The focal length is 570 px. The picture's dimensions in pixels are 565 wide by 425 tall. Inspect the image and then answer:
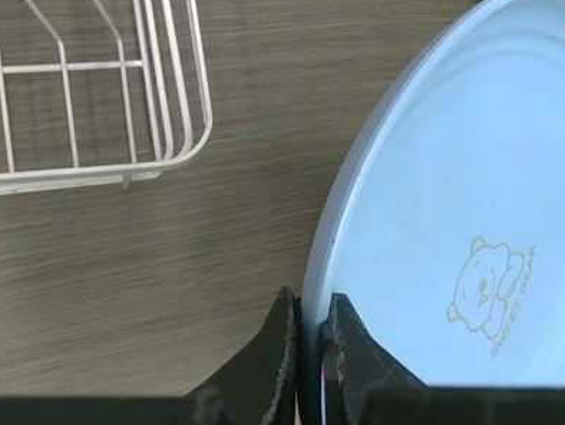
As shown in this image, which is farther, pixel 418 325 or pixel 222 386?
pixel 418 325

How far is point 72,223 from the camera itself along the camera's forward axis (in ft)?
1.036

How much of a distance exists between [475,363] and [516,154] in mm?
76

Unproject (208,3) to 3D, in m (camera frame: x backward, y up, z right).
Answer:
(-0.355, 0.128, -0.045)

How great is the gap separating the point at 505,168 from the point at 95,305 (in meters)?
0.227

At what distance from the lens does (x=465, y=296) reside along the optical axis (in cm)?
18.8

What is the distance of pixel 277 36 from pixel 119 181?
0.441 ft

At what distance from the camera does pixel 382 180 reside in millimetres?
153

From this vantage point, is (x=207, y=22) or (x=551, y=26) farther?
(x=207, y=22)

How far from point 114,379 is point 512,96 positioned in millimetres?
246

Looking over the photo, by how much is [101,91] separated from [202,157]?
0.067 meters

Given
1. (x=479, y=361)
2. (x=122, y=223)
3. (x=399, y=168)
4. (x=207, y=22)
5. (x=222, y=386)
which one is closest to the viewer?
(x=222, y=386)

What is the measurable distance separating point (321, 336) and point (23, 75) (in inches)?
10.74

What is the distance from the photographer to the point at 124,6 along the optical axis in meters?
0.342

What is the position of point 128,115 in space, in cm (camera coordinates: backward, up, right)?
(-33.2, 5.5, -8.7)

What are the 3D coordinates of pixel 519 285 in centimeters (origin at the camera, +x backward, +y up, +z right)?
(-20.4, -2.7, 8.9)

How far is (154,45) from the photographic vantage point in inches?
13.48

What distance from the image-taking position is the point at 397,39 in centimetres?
38.4

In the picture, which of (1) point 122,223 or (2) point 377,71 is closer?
(1) point 122,223

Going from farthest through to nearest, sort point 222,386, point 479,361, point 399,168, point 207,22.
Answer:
point 207,22
point 479,361
point 399,168
point 222,386

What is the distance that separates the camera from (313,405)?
12.3 centimetres

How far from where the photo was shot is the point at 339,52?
0.372 meters

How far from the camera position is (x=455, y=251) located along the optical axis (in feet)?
0.589
